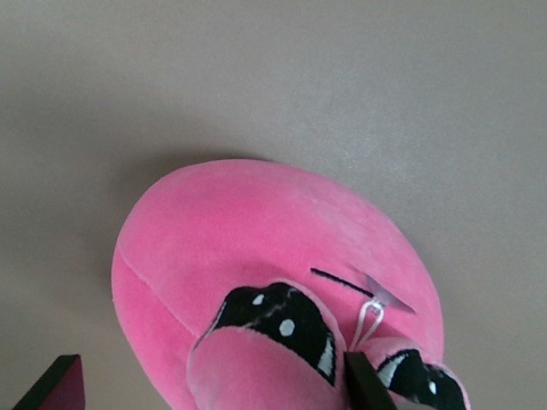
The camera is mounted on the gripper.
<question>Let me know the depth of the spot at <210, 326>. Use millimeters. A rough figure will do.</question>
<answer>~138 millimetres</answer>
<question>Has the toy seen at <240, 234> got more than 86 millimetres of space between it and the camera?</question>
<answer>yes</answer>
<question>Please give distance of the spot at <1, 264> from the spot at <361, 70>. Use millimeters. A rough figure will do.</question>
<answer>~282 millimetres</answer>
